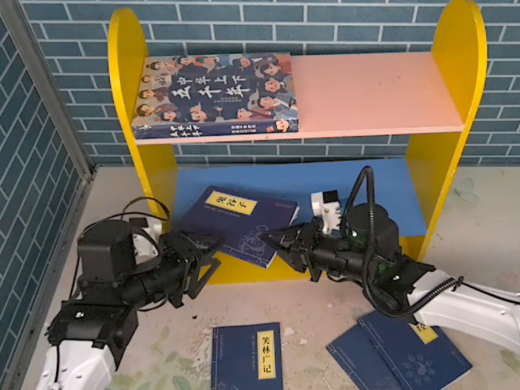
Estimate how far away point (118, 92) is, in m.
0.657
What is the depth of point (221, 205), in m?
0.869
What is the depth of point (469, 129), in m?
0.745
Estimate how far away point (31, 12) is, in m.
0.972
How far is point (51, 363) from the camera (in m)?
0.510
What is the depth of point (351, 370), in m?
0.898
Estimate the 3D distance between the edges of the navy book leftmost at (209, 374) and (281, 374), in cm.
13.2
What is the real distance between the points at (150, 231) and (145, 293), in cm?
12.5
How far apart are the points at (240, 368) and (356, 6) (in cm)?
73.1
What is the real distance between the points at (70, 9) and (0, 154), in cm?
31.8
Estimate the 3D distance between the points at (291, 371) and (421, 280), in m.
0.368
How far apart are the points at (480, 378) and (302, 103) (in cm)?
59.2
